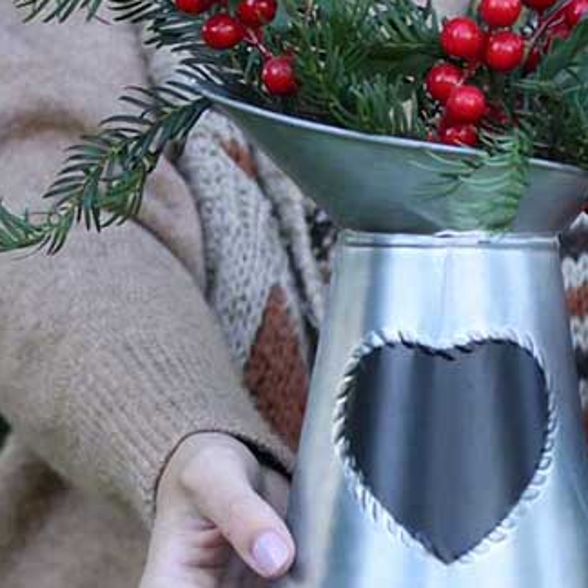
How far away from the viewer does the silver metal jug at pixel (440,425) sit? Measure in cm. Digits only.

153.6

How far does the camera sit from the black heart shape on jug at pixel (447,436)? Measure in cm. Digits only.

153.6

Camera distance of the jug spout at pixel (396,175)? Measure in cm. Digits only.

151.4

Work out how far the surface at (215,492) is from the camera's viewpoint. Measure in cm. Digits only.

162.7

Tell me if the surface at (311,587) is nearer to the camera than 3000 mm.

yes

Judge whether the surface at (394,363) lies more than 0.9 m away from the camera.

yes

